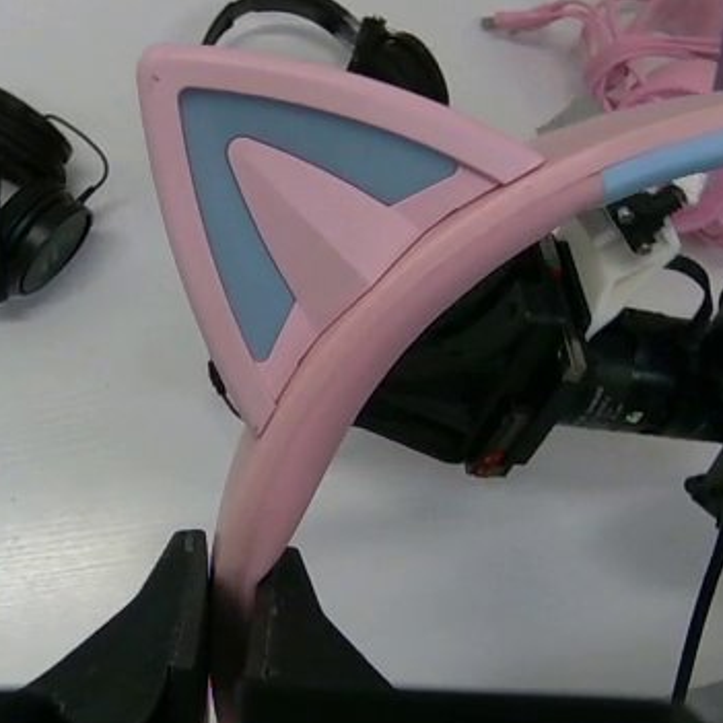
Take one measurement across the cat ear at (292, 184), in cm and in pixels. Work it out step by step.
True span: about 4.2 cm
Endpoints: (162, 48), (380, 275)
Span in pixels = sqrt((380 - 162)^2 + (275 - 48)^2) = 315 px
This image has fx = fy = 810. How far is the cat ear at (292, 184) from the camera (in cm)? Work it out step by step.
Depth = focal length * true span / span in pixels = 810 * 4.2 / 315 = 10.8 cm
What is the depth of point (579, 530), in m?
0.537
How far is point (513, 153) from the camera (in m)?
0.111
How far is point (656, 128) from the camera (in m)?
0.104
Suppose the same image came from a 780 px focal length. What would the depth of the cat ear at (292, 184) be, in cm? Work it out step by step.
Depth = focal length * true span / span in pixels = 780 * 4.2 / 315 = 10.4 cm
